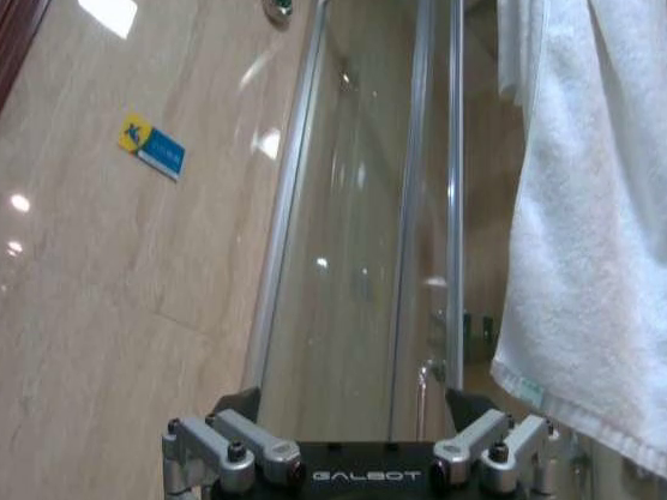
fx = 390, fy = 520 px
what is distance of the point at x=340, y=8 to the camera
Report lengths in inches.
45.6in from the camera.
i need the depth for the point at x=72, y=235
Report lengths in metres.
I'd estimate 0.666m.
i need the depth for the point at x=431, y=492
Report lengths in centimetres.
11.9cm.
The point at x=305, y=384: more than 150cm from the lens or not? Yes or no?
no
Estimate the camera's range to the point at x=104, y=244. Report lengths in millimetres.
Close to 698mm.
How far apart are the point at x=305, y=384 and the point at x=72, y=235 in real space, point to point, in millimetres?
Best guess: 458mm.
